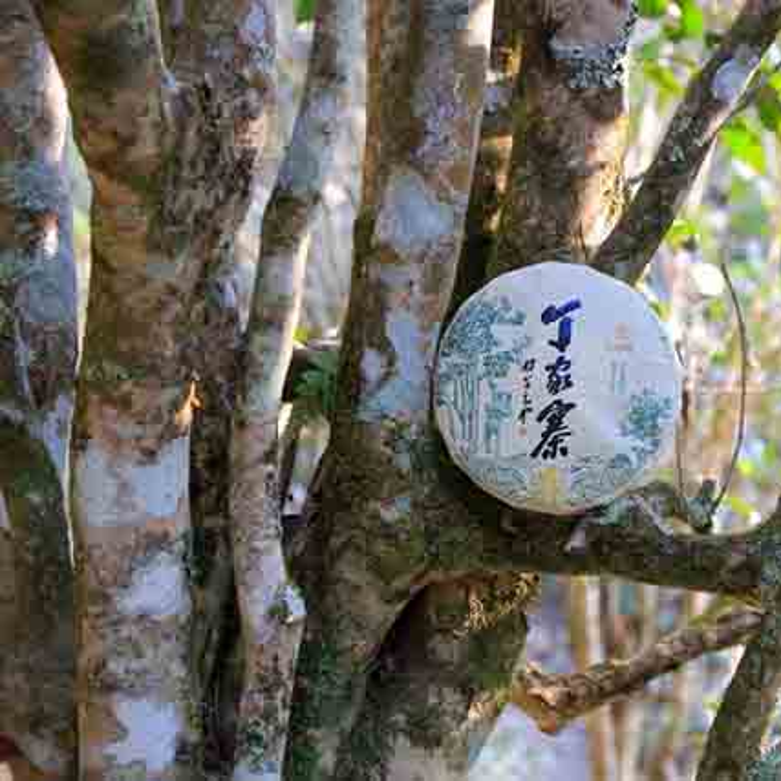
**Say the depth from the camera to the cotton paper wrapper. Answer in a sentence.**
It's roughly 1.66 m from the lens.

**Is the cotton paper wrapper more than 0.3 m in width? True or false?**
False.

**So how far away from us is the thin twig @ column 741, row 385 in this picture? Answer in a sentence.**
I'd estimate 1.91 m.

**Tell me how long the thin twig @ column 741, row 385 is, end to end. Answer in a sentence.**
It measures roughly 0.21 m.

